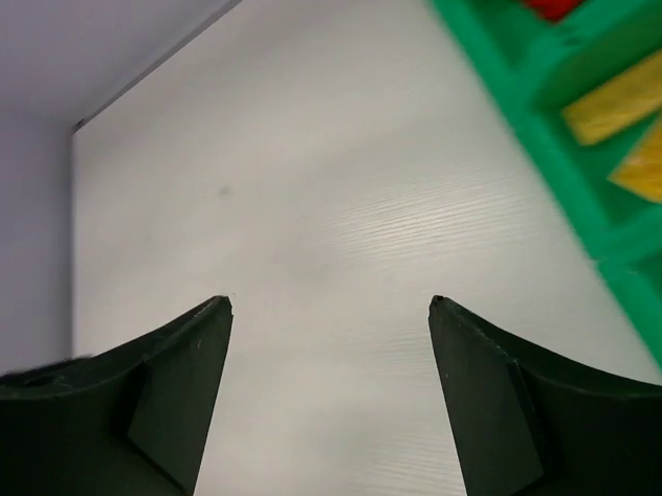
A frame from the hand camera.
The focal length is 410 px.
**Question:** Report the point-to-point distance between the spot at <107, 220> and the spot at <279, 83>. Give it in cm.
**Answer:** 43.9 centimeters.

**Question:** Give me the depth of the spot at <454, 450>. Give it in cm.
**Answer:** 33.9 centimeters.

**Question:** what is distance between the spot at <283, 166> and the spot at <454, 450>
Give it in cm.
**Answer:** 33.6 centimeters.

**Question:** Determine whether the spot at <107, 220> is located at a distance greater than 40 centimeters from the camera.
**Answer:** Yes.

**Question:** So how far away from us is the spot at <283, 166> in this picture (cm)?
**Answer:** 48.1 centimeters.

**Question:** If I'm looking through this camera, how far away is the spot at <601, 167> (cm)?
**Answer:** 28.4 centimeters.

